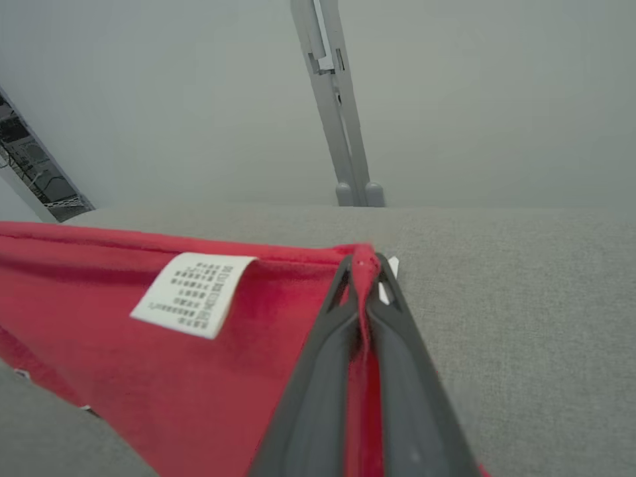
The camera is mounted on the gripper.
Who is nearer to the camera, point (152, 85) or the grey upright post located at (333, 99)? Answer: Going with the grey upright post located at (333, 99).
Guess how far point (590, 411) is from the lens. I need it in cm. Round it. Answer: Close to 17 cm.
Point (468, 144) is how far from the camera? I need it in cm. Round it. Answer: Close to 57 cm.
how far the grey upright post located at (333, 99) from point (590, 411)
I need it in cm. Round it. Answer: Looks like 60 cm.
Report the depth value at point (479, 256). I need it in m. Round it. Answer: Roughly 0.29 m.
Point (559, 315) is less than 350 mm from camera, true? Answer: yes
